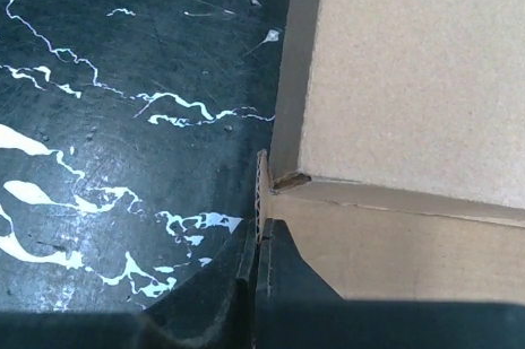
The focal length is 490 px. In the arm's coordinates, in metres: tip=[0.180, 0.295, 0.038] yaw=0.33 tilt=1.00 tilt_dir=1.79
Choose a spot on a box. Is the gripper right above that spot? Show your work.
Box: pixel (523, 60)
Going straight down, the gripper lands at: (251, 231)
Offset right in the image ≈ 0.061 m
Offset up in the image ≈ 0.043 m
Image right, in the arm's axes = (cos(yaw), sin(yaw)) = (cos(0.33), sin(0.33)) = (0.946, 0.324)
Image up, in the arm's axes = (-sin(yaw), cos(yaw)) = (-0.324, 0.946)
Move = offset right * image right + offset up * image up = 0.061 * (0.946, 0.324) + 0.043 * (-0.324, 0.946) = (0.044, 0.060) m
New position = tip + move = (0.180, 0.295) + (0.044, 0.060) = (0.224, 0.355) m
Distance to move = sqrt(0.044^2 + 0.060^2) = 0.074 m
Lined up (within 0.02 m)? 0.074 >= 0.02, so no
